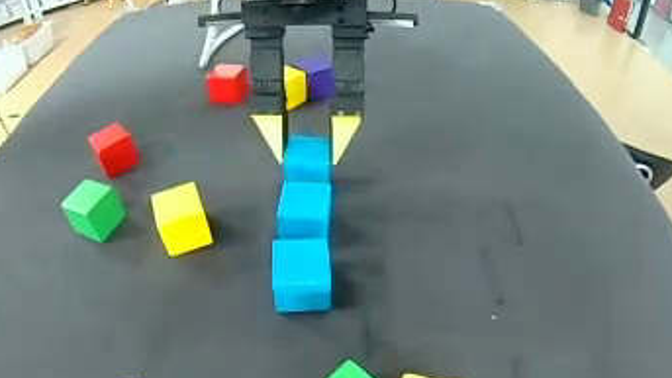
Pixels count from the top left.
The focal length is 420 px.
### Sliding a ruler held flat across the picture from its top edge downward, which of the yellow cube at (x=185, y=230) or the red cube at (x=114, y=149) does the ruler reach first?
The red cube.

### If this photo were rotated 90 degrees clockwise, would the yellow cube at (x=185, y=230) end up below or above the blue cube at (x=302, y=259)?
Above.

